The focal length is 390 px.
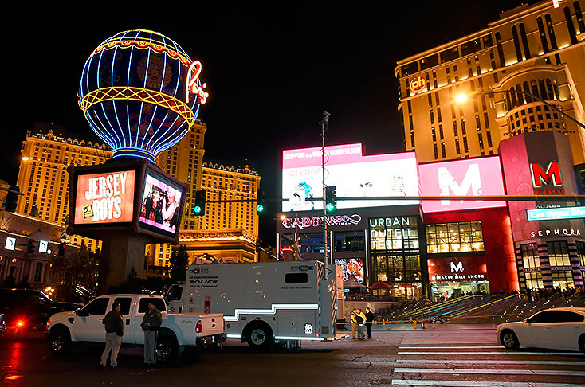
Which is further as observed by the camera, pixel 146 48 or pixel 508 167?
pixel 508 167

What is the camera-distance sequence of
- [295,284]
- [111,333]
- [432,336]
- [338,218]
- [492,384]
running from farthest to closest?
[338,218] → [432,336] → [295,284] → [111,333] → [492,384]

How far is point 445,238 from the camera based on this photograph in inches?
2296

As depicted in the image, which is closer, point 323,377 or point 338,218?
point 323,377

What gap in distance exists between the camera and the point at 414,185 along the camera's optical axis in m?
57.9

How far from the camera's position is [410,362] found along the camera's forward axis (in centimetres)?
1097

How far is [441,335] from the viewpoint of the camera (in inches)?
779

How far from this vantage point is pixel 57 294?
49562mm

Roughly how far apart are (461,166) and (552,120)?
31.6 metres

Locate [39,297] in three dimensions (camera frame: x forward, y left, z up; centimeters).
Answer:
(2338, 1523, -626)

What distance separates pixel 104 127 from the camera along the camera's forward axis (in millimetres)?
32625

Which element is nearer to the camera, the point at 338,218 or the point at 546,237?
the point at 546,237

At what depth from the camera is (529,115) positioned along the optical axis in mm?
78500

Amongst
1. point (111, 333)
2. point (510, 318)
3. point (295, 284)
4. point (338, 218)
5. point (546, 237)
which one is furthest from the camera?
point (338, 218)

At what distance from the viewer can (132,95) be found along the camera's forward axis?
31.3 meters

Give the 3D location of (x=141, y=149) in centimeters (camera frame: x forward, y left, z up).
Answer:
(3356, 1305, 382)

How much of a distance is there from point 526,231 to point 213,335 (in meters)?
49.9

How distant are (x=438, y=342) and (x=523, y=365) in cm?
651

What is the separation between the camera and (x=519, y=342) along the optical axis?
13.0m

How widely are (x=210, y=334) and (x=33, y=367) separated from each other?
466cm

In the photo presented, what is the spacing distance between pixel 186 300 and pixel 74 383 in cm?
844

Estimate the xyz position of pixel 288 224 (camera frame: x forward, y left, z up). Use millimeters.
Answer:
(63188, 713, -4991)

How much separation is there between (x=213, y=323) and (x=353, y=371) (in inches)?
192
